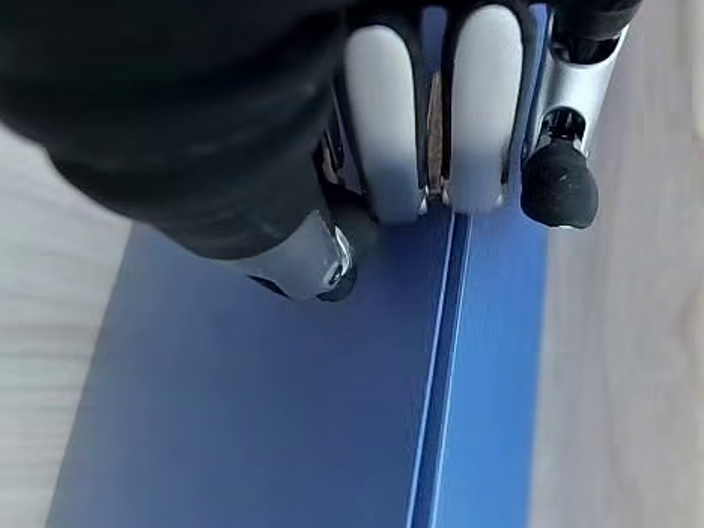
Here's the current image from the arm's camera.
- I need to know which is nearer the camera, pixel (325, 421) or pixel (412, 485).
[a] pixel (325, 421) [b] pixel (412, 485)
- [b] pixel (412, 485)
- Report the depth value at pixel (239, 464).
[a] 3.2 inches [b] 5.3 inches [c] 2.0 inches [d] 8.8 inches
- [b] 5.3 inches
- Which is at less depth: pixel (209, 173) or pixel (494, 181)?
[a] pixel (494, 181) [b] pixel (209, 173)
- [b] pixel (209, 173)
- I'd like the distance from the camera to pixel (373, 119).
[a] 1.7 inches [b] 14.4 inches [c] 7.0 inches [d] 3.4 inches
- [d] 3.4 inches
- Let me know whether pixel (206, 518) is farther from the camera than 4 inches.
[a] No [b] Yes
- [b] Yes
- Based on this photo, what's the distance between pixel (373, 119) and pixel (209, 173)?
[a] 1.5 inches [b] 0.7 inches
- [a] 1.5 inches
